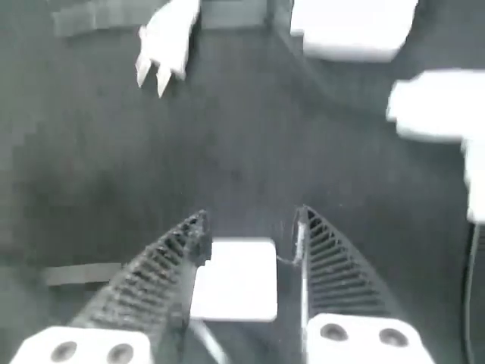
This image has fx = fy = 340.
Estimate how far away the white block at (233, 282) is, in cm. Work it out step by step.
Actual span ≈ 4.1 cm
Endpoints: (233, 237), (233, 321)
Span in the image = 321 − 237 = 84 px
Depth = focal length × actual span ÷ span in the image = 340 × 4.1 ÷ 84 = 16.6 cm
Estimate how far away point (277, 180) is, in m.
0.186
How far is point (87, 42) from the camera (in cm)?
20.1
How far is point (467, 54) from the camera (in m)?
0.181
